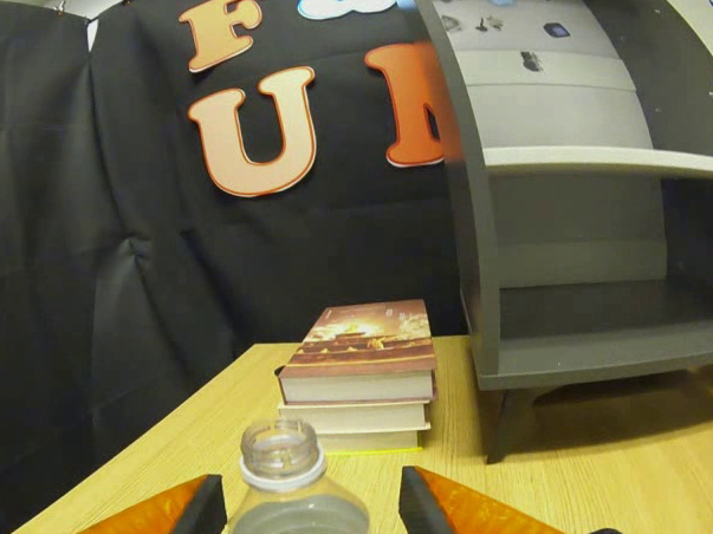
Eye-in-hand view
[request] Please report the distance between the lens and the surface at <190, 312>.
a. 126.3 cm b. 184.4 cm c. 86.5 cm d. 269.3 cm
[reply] c
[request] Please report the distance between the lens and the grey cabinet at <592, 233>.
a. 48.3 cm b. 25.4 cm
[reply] a
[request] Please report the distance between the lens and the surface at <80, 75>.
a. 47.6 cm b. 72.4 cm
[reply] b
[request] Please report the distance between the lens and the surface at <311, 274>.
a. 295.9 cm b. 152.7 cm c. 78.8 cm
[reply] c
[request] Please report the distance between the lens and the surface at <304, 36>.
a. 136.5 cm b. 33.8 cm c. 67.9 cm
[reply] c
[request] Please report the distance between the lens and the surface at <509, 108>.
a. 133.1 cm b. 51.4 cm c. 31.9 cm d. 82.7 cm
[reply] b
